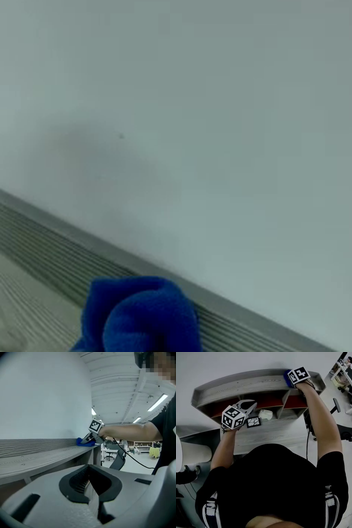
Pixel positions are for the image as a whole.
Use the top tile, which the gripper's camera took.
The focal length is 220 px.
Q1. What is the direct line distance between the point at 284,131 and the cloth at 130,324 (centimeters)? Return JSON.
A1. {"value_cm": 20.0}

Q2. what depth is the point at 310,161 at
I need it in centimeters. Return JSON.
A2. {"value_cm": 20.4}

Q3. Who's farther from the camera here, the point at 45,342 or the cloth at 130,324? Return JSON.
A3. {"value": "point at 45,342"}

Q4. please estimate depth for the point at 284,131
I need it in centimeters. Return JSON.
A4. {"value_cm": 20.7}

